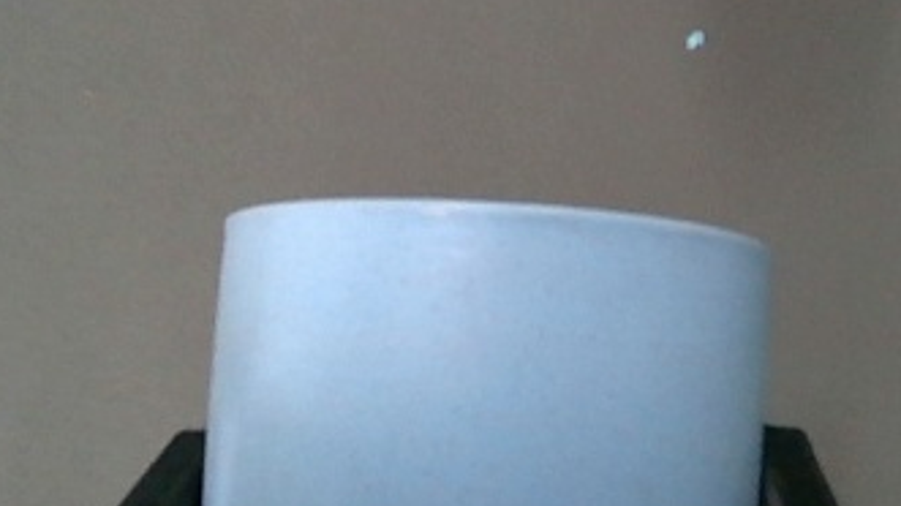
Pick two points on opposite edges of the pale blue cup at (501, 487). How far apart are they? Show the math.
True span ≈ 6.5 cm
Edge pixels: (208, 473), (754, 500)
Apparent span = sqrt((754 - 208)^2 + (500 - 473)^2) = 547 px
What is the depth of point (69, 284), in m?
0.42
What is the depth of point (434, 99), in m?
0.42
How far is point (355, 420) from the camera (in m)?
0.11
